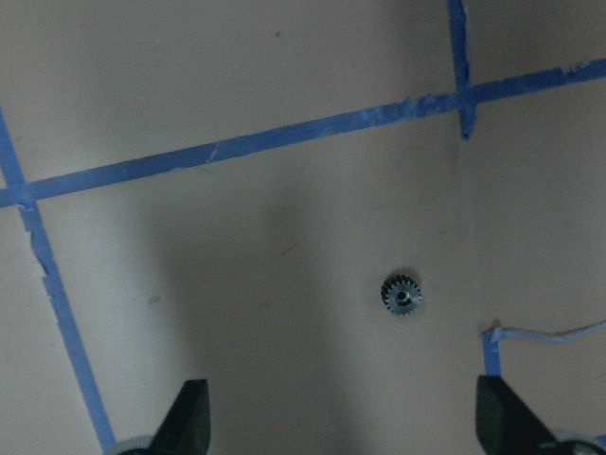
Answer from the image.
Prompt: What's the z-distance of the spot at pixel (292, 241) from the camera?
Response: Around 24.8 cm

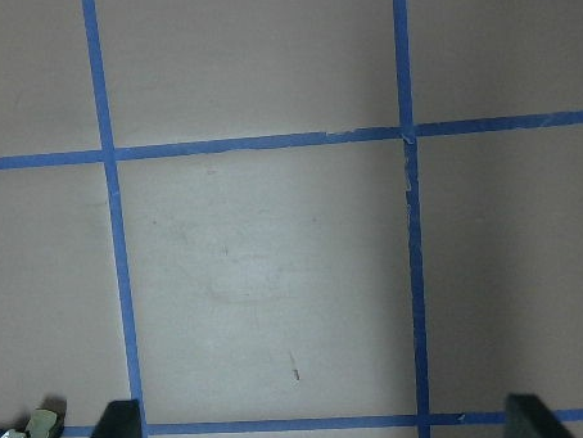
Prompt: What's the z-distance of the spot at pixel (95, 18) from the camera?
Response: Around 45.9 cm

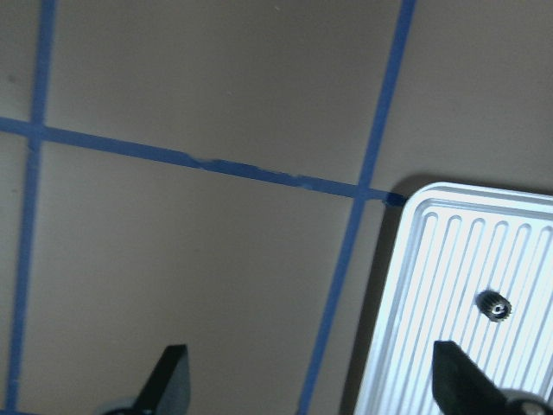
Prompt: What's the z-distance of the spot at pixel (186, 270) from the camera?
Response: Around 31.4 cm

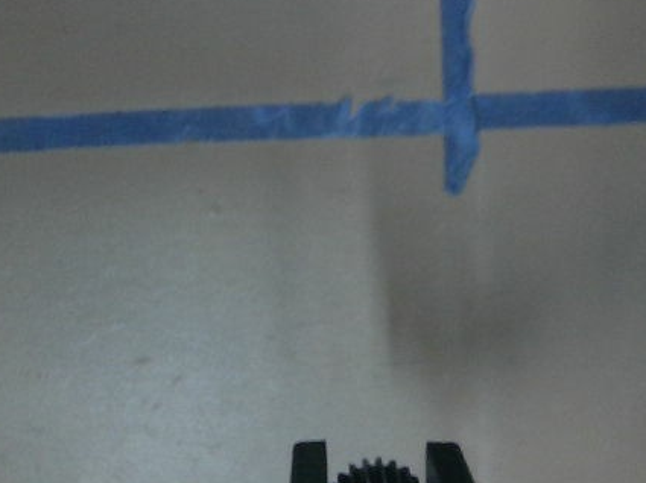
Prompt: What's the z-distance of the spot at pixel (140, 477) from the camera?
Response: Around 21.7 cm

